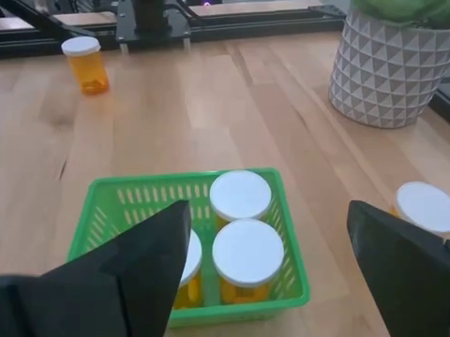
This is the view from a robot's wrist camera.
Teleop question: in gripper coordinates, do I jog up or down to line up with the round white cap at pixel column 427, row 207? down
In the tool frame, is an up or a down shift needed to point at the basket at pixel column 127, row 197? down
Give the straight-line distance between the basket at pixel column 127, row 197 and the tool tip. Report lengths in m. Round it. 0.18 meters
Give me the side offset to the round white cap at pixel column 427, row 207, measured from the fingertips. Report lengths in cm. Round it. 12 centimeters to the right
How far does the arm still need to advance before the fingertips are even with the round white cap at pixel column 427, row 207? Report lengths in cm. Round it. 10 centimeters
